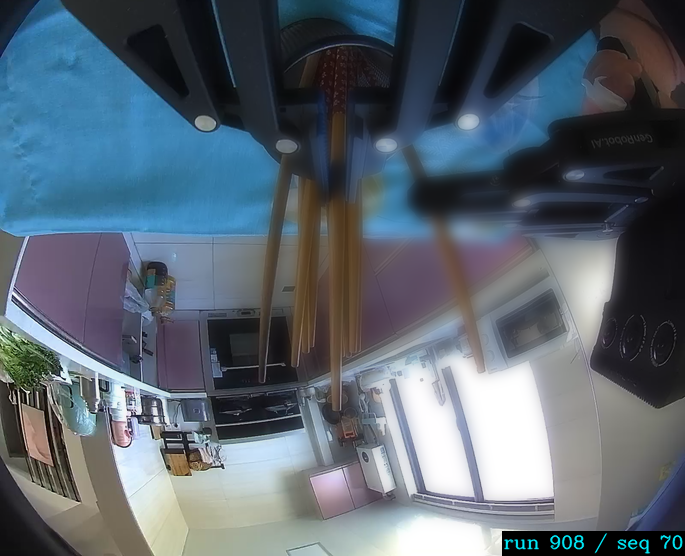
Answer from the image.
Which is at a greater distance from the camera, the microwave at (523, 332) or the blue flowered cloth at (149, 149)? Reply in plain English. Comparing how far the microwave at (523, 332) and the blue flowered cloth at (149, 149) are from the camera, the farther is the microwave.
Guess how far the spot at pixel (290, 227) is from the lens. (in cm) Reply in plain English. The distance between the camera and the spot at pixel (290, 227) comes out to 31 cm.
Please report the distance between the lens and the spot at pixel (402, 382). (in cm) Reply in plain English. The spot at pixel (402, 382) is at a depth of 217 cm.
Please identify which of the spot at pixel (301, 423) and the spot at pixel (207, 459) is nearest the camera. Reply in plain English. Of the spot at pixel (301, 423) and the spot at pixel (207, 459), nearest the camera position is the spot at pixel (207, 459).
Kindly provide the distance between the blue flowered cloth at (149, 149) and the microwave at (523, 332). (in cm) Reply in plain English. The vector from the blue flowered cloth at (149, 149) to the microwave at (523, 332) has a length of 109 cm.
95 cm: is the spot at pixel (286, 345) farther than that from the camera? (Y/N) Y
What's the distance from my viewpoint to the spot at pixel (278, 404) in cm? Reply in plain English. The spot at pixel (278, 404) appears at a camera distance of 209 cm.
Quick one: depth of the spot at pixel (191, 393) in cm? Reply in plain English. The spot at pixel (191, 393) lies at roughly 168 cm from the camera.
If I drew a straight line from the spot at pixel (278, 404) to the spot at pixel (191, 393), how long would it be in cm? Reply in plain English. Going straight from the spot at pixel (278, 404) to the spot at pixel (191, 393) covers 80 cm.
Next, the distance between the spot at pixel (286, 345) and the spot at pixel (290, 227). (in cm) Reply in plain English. Straight-line distance, the spot at pixel (286, 345) to the spot at pixel (290, 227): 218 cm.
